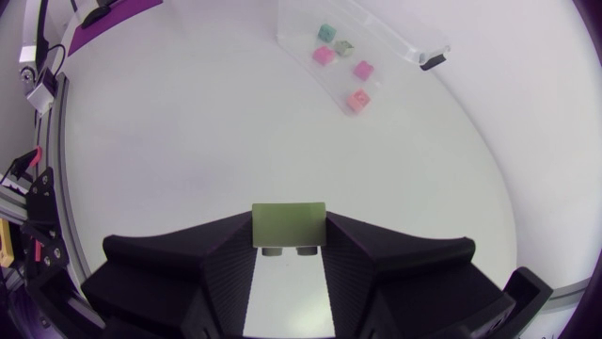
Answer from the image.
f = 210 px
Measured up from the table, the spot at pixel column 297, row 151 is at 0.0 cm.
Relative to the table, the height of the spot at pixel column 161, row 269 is 22.0 cm.
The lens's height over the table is 27.0 cm.
